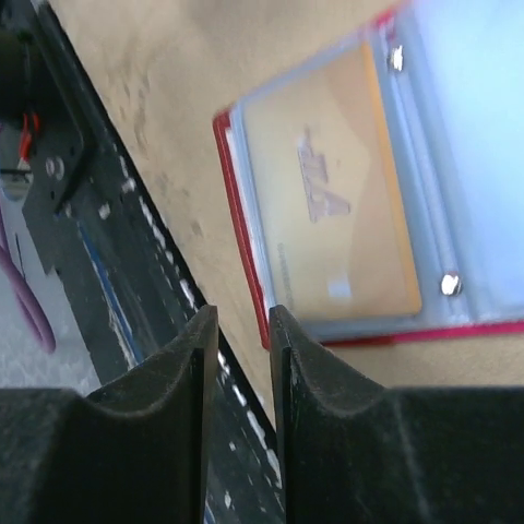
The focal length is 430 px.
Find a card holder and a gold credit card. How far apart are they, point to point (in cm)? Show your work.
Card holder: pixel (361, 217), depth ≈ 15.0 cm
Gold credit card: pixel (318, 137), depth ≈ 15.9 cm
Difference across the image ≈ 3.4 cm
Depth difference = 15.9 - 15.0 = 0.9 cm
Total distance = √(difference across the image² + depth difference²) = √(3.4² + 0.9²) = 3.5 cm
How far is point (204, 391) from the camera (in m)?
0.10
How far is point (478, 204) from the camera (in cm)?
12.2
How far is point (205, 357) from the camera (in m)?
0.10
